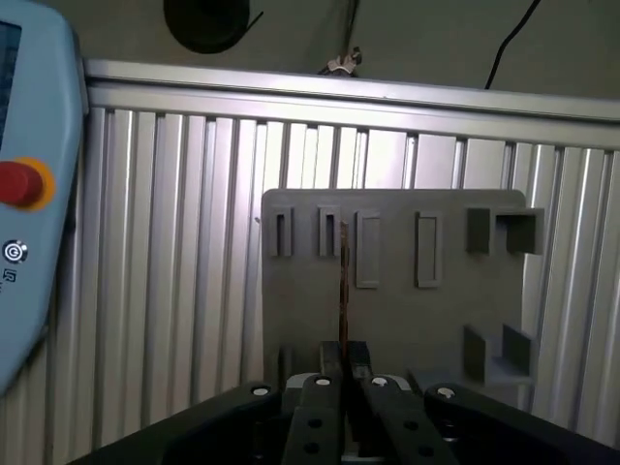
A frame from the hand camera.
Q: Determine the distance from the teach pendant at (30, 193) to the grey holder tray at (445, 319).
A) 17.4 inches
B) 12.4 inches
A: B
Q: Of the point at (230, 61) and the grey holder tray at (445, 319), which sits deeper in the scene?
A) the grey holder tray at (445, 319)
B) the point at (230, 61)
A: B
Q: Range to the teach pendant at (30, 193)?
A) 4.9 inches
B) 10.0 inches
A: B
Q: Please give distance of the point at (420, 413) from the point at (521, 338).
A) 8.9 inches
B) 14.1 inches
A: A
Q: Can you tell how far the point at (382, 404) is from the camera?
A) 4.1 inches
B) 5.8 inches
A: A
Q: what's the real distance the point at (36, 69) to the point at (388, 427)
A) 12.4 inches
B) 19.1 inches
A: A
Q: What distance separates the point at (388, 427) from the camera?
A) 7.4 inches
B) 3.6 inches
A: B
